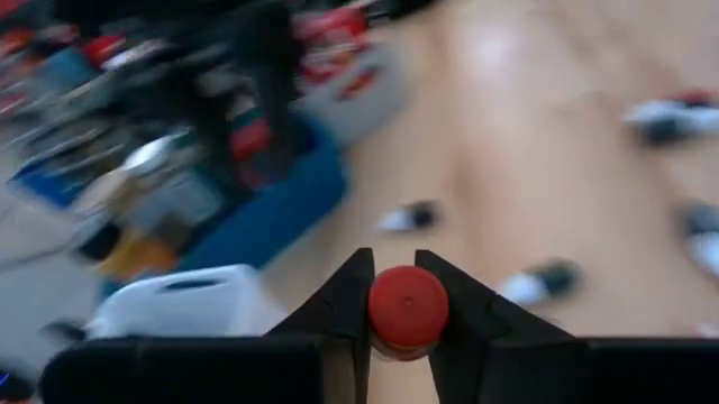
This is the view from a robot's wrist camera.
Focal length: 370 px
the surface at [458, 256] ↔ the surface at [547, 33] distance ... 11.9 in
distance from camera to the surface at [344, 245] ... 13.0 in
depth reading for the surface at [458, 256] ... 10.8 in
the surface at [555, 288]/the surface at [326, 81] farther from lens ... the surface at [326, 81]
